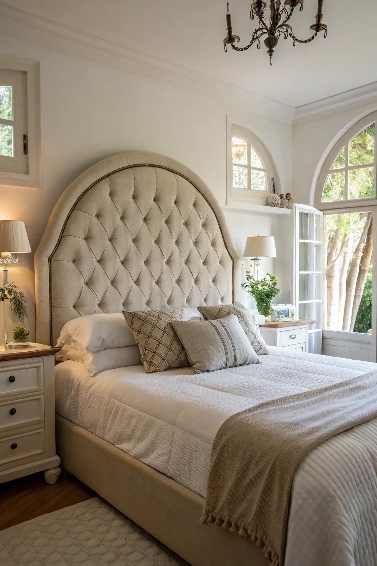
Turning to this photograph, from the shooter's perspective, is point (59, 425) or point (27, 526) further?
point (59, 425)

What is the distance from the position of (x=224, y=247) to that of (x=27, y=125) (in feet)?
6.19

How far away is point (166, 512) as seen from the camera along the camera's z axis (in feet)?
6.19

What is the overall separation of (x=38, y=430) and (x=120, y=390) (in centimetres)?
62

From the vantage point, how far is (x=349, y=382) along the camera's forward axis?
2.27 meters

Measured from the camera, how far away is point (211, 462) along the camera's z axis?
66.0 inches

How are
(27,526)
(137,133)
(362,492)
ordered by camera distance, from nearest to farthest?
(362,492) < (27,526) < (137,133)

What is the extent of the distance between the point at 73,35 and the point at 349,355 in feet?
12.3

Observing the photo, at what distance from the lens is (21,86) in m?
2.94

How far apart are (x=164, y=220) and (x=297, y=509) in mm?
2511

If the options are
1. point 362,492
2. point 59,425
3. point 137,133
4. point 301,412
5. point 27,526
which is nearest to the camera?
point 362,492

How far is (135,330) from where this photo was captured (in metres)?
2.75

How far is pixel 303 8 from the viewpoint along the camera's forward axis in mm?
2862

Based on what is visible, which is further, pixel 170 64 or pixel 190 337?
pixel 170 64

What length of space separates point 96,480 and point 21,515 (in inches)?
15.5

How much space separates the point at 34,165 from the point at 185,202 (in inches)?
48.1

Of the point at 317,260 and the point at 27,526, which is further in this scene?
the point at 317,260

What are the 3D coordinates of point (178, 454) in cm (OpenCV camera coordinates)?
(-4, 71, 185)

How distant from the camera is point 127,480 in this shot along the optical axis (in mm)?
2113

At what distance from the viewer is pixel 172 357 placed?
268cm

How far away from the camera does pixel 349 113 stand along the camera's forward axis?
4342 millimetres

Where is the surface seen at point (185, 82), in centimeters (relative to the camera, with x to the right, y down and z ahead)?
(-3, -170, 378)

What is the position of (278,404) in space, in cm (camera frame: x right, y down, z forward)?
(38, 52, 190)
